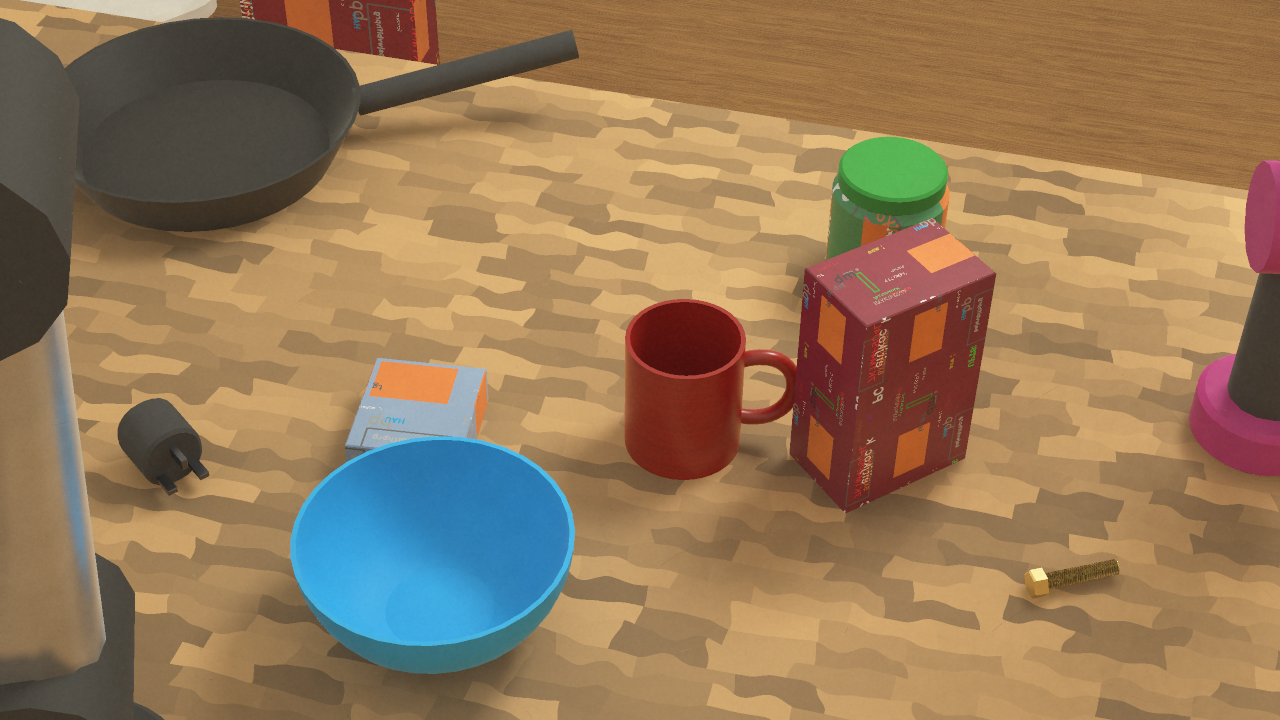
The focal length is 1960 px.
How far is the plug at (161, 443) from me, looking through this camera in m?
1.20 meters.

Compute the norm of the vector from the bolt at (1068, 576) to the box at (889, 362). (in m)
0.17 meters.

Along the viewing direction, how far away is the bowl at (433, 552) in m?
1.18 meters.

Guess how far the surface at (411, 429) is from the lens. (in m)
1.23 meters.

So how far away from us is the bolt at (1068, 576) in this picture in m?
1.16 meters.

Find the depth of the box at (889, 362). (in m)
1.14 meters.

